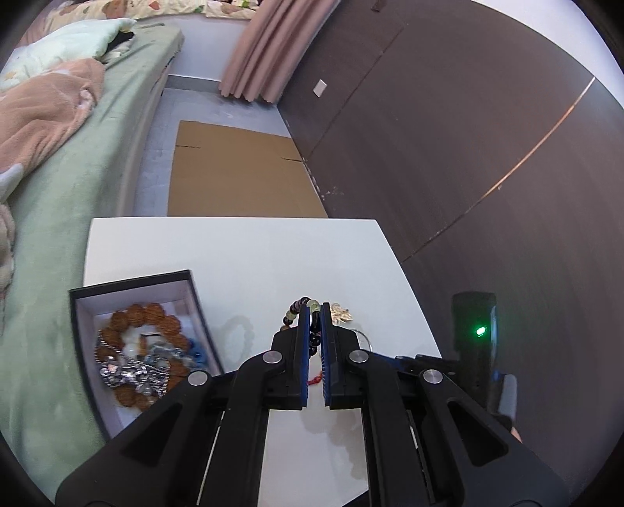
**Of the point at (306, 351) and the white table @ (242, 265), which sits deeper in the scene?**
the white table @ (242, 265)

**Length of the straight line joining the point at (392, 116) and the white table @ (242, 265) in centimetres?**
about 83.9 cm

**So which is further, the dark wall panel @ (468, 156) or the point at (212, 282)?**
the dark wall panel @ (468, 156)

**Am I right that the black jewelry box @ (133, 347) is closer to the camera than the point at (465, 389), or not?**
no

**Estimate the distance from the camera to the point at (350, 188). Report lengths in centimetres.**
about 99.1 cm

